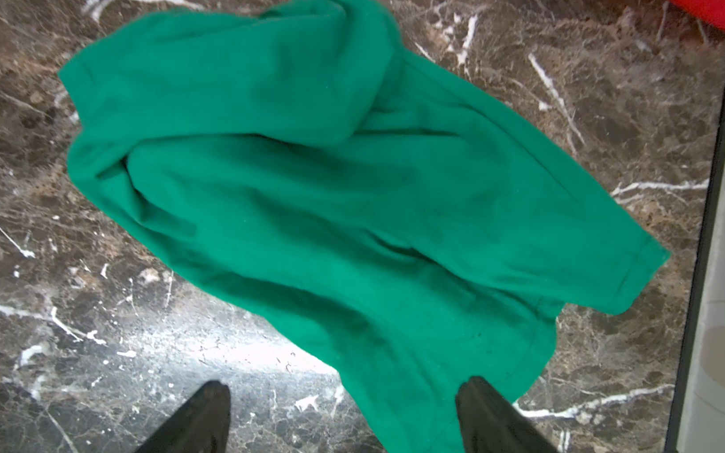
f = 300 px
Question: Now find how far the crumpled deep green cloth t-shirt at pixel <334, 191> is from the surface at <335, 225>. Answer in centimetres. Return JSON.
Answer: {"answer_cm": 2.4}

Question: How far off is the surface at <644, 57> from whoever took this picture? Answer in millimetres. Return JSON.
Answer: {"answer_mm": 271}

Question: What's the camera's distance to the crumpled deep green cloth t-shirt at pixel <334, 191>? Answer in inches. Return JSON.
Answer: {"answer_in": 8.5}

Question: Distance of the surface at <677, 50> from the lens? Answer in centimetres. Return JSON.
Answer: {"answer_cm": 27.4}

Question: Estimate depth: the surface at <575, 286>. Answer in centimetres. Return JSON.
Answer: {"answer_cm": 25.4}

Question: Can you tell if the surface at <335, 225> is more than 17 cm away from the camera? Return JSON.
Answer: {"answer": true}

